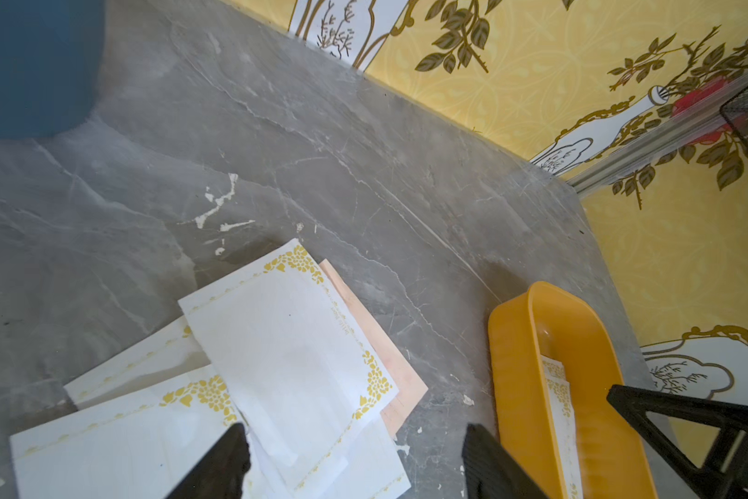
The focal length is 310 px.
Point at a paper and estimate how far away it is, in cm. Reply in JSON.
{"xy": [277, 331], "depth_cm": 22.3}
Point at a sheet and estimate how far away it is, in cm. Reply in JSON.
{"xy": [101, 462], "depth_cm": 16.3}
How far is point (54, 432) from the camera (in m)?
0.158
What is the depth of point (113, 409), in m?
0.172
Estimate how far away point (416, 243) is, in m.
0.359
